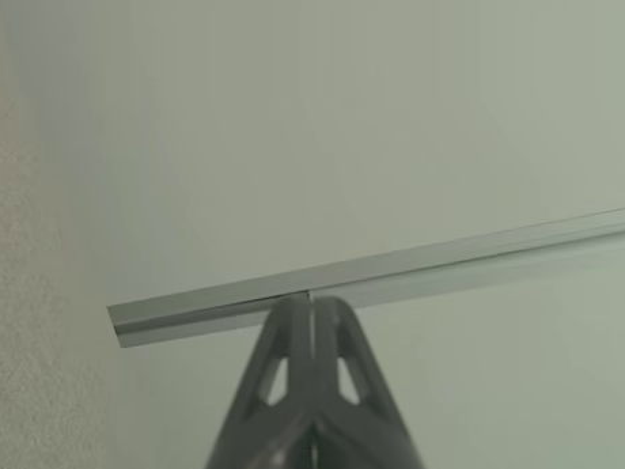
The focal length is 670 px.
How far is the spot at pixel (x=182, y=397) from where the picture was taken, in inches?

33.4

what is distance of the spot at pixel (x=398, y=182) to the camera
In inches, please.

29.7

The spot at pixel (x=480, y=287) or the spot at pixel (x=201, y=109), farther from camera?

spot at pixel (x=480, y=287)

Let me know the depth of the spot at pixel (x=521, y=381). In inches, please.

34.7

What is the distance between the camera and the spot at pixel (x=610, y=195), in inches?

30.8

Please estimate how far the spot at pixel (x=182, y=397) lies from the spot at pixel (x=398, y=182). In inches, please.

15.2

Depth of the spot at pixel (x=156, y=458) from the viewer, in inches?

18.5

